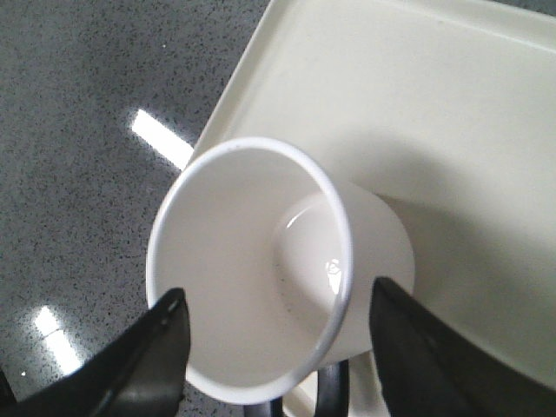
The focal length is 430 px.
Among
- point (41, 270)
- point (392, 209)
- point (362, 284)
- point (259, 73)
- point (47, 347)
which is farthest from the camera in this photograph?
point (41, 270)

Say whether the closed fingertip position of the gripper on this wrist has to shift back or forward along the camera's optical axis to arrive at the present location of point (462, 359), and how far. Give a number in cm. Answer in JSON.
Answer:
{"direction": "back", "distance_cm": 4.1}

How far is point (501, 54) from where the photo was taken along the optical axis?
7.95 inches

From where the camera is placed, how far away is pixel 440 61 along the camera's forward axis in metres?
0.218

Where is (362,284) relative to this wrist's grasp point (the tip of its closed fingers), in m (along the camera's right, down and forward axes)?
(0.026, -0.003, 0.027)

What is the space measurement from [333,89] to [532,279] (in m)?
0.141

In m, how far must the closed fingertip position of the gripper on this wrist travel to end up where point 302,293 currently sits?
0.125

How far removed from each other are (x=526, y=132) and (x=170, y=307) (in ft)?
0.563

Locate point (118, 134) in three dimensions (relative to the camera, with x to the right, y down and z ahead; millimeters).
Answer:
(-133, -55, 365)

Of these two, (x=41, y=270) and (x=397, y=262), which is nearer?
(x=397, y=262)

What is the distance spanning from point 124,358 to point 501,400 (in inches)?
2.47

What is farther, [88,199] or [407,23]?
[88,199]

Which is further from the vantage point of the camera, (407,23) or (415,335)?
(407,23)

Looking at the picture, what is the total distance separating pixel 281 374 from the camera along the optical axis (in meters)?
0.148

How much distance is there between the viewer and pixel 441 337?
83mm

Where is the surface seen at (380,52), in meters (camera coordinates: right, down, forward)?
(0.058, -0.081, 0.238)

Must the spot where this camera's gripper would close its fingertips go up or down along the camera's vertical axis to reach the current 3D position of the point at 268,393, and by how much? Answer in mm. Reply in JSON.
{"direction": "down", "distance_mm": 33}

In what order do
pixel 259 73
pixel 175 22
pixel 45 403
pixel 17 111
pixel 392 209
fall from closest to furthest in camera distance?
1. pixel 45 403
2. pixel 392 209
3. pixel 259 73
4. pixel 175 22
5. pixel 17 111

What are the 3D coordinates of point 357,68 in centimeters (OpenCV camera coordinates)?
(4.7, -7.4, 24.4)

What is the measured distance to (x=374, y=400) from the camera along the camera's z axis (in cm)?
20.9

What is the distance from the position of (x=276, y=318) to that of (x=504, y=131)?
0.144m

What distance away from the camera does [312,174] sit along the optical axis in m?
0.149

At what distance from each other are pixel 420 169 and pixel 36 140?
392mm

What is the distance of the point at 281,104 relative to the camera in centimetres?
27.1

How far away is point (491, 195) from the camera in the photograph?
0.637 ft

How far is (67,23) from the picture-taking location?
44.4cm

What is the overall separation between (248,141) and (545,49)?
5.50 inches
